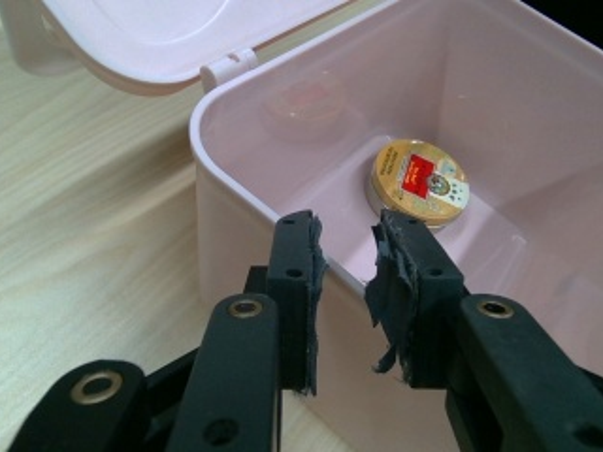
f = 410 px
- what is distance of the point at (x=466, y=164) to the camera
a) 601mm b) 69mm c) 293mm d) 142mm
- c
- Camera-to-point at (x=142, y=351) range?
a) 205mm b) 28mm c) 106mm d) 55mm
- a
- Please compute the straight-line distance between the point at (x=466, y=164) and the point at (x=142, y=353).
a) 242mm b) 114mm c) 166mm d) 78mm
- a
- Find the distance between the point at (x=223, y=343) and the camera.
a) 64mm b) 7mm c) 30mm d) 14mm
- a
